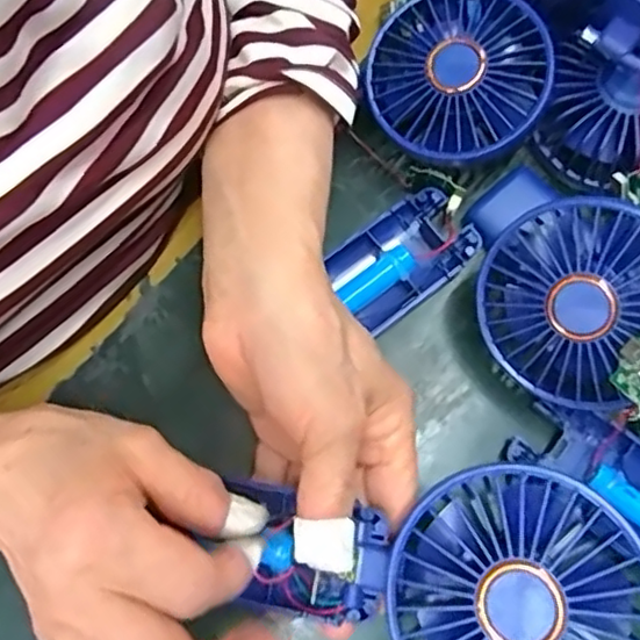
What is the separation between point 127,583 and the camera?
225 mm

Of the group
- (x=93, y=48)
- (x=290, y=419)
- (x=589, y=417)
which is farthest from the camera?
(x=589, y=417)

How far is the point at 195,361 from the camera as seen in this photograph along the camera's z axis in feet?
1.08

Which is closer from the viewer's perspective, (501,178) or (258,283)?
(258,283)

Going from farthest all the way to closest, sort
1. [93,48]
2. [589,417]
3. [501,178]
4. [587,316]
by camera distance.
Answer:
1. [501,178]
2. [589,417]
3. [587,316]
4. [93,48]

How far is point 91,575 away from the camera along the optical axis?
0.725ft

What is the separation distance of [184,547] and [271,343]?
0.07 metres

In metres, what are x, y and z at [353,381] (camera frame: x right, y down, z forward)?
(0.012, 0.021, 0.249)

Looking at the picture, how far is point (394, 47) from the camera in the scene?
1.059 ft

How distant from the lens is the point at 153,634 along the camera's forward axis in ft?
0.73

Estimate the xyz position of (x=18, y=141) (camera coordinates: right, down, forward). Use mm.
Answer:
(-96, -57, 216)

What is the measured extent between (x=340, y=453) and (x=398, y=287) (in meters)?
0.11

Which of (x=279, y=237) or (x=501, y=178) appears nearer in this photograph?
(x=279, y=237)

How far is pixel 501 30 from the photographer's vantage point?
12.67 inches

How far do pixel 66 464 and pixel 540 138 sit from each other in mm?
268

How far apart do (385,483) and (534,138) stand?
19.4 centimetres

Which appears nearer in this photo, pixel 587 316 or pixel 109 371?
pixel 587 316

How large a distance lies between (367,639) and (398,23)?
10.94 inches

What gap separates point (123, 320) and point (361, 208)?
0.13 m

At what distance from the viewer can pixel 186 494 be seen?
25.5 cm

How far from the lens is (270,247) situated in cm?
25.6

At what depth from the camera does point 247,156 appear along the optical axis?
0.917 feet

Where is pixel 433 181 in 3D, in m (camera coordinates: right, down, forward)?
(0.056, -0.069, 0.335)
